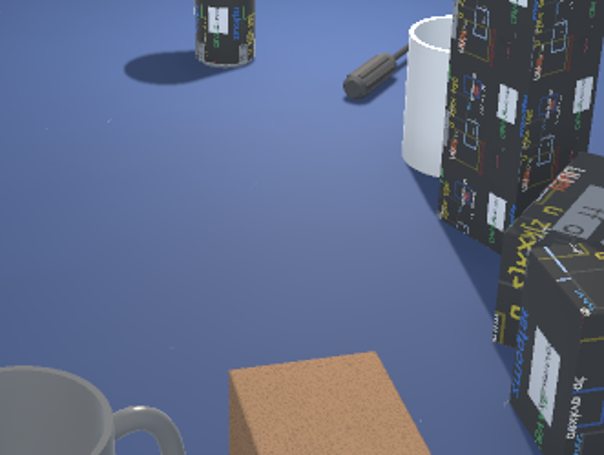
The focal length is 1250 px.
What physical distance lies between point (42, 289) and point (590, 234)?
0.326 metres

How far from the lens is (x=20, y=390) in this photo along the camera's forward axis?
0.501 m

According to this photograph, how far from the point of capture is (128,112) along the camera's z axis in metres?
0.999

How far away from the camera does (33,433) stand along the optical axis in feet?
1.677

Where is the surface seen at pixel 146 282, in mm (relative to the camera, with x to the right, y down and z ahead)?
(-96, 34, 770)

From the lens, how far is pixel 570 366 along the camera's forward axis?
0.589m

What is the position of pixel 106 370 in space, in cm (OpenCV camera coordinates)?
(-10.8, 7.8, 68.8)

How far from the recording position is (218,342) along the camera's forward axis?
28.10 inches

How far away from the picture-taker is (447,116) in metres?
0.812

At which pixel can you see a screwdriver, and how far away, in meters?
(373, 74), 1.034 meters

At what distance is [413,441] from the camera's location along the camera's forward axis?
1.746 ft

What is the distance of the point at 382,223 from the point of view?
2.765 feet
